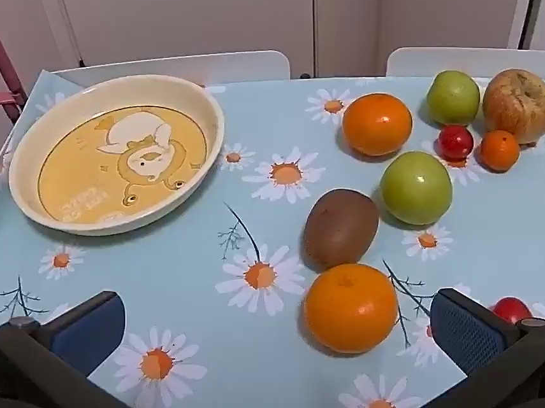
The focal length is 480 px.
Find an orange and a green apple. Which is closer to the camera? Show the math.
Orange: at (352, 302), depth ≈ 27.3 cm
Green apple: at (416, 189), depth ≈ 33.3 cm
Depths: 27.3 < 33.3
Answer: orange
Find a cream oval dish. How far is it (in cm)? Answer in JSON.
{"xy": [122, 152], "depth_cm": 42.9}
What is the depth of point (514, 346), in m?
0.083
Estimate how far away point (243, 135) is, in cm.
44.6
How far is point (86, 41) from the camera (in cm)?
138.4
